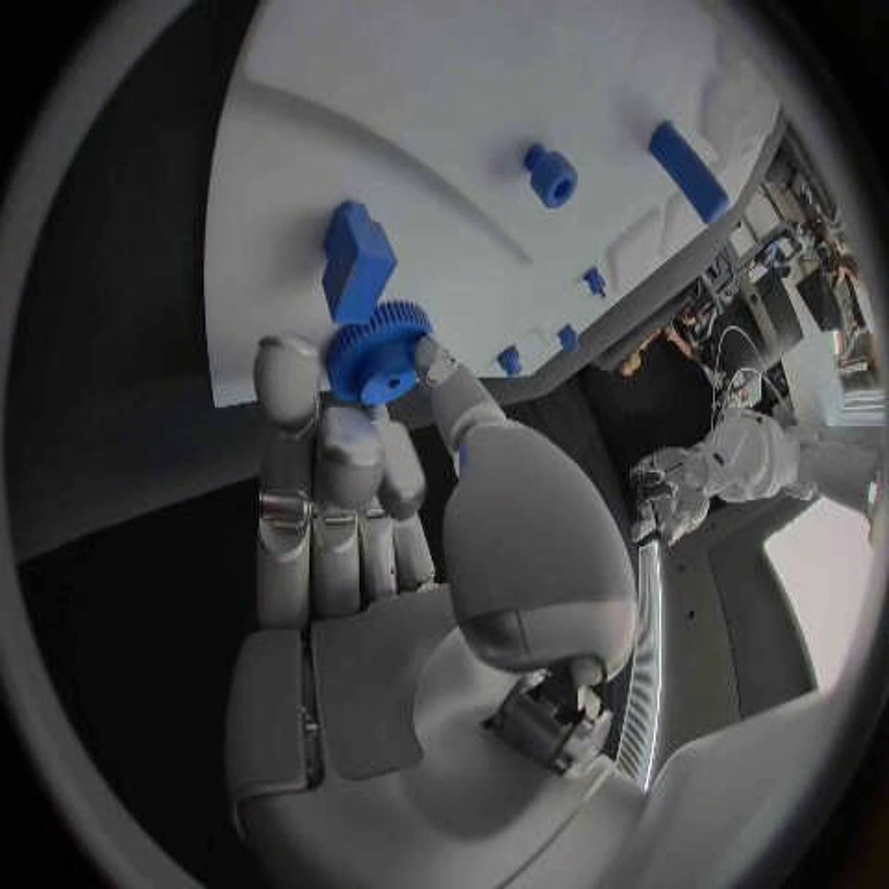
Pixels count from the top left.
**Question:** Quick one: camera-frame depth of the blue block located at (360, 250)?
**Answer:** 0.052 m.

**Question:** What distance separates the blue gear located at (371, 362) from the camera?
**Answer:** 0.116 m.

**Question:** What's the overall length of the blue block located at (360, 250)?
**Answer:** 0.031 m.

